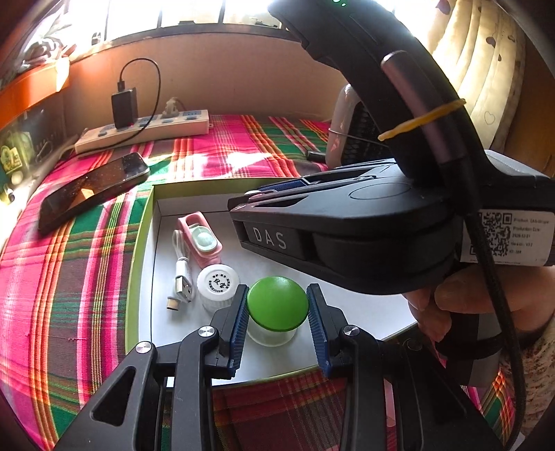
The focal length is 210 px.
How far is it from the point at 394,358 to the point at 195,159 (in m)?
0.28

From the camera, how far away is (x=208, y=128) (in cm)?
30.9

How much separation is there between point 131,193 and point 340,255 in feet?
0.75

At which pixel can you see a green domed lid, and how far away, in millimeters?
(278, 303), 108 millimeters

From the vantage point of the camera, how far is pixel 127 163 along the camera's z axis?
207 millimetres

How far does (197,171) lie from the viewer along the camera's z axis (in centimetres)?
22.8

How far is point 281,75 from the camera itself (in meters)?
0.39

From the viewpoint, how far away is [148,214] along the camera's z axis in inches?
5.34

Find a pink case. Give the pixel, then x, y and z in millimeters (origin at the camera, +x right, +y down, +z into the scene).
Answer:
(201, 239), at (-51, 2, 137)

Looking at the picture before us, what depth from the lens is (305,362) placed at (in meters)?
0.12

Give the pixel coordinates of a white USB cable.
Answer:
(182, 274)

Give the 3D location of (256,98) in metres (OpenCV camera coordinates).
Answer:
(-0.047, -0.316, 0.417)

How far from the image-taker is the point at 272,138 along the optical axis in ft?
1.11

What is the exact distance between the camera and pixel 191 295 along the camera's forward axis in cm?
12.1

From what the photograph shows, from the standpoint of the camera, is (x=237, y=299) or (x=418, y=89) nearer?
(x=418, y=89)

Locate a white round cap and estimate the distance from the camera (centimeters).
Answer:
(217, 284), 12.1 centimeters

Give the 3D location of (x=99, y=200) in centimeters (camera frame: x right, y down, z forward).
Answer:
(-19.3, -3.8, 16.9)

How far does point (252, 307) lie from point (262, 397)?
0.06 metres

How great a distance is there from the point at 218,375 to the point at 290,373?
0.03 meters

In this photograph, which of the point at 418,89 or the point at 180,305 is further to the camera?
the point at 180,305

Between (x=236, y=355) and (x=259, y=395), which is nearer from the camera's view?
(x=236, y=355)
